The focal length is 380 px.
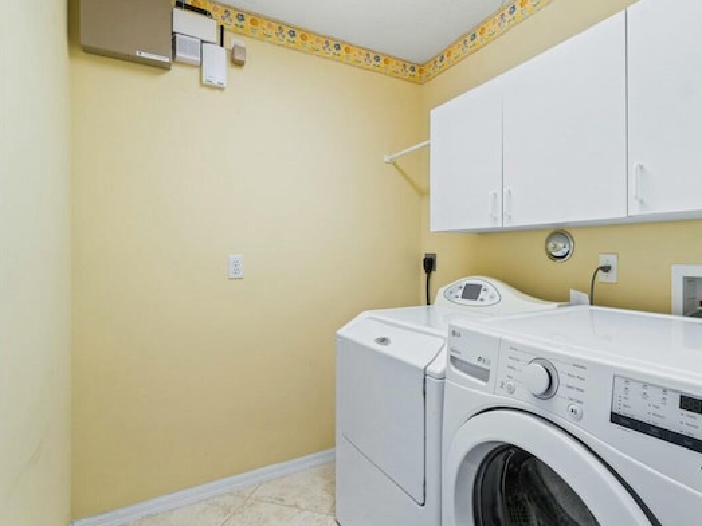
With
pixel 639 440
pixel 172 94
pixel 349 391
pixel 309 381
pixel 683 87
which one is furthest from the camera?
pixel 309 381

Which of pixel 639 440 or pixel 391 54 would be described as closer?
pixel 639 440

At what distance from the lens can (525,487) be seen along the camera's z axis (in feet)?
3.22

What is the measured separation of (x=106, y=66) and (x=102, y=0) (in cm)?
25

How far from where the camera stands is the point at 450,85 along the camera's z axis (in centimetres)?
230

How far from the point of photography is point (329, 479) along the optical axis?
82.8 inches

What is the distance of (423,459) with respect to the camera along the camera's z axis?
1153 millimetres

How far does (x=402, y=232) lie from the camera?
2.51 m

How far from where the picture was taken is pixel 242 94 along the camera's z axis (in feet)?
6.64

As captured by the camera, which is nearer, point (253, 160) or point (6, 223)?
point (6, 223)

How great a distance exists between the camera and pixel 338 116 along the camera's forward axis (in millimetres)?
2282

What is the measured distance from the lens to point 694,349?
760mm

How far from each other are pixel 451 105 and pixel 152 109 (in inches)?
56.2

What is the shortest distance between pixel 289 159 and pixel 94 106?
2.94 ft

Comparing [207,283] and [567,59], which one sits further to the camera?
[207,283]

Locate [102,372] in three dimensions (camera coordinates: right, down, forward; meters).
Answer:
(-1.11, 0.49, 1.79)

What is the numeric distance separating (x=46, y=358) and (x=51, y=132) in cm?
80

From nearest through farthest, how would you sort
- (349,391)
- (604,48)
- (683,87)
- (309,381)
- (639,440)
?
1. (639,440)
2. (683,87)
3. (604,48)
4. (349,391)
5. (309,381)

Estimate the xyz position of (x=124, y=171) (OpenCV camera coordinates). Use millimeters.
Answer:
(-1037, -426, 1803)

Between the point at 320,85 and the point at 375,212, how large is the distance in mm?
821

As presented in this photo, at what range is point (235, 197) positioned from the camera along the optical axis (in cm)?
203

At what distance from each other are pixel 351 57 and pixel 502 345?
2.06 m

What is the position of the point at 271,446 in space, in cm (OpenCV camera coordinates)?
(-43, 100, 214)
